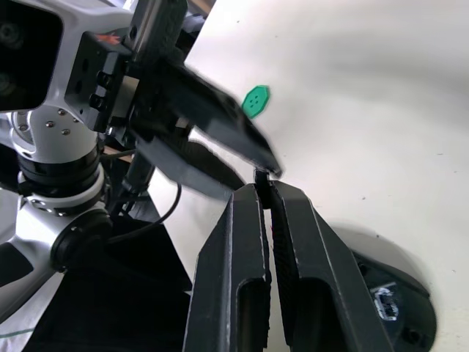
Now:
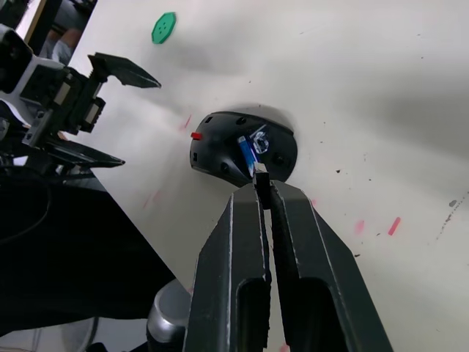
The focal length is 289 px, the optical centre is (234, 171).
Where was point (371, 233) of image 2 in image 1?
out of view
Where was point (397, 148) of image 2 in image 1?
out of view
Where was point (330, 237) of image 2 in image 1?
on the gripper
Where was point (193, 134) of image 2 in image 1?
hidden
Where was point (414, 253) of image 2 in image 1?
out of view
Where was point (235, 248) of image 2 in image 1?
on the gripper
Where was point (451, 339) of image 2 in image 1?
out of view
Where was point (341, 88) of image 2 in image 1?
out of view
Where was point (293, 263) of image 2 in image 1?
on the gripper
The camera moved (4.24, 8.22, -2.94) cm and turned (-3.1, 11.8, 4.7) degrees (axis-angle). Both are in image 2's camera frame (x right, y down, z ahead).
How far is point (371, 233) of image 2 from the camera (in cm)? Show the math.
Match in image 1: out of view, so can't triangulate
Estimated depth ≈ 17.1 cm
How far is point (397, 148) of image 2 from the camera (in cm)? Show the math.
Match in image 1: out of view, so can't triangulate
Estimated depth ≈ 17.4 cm
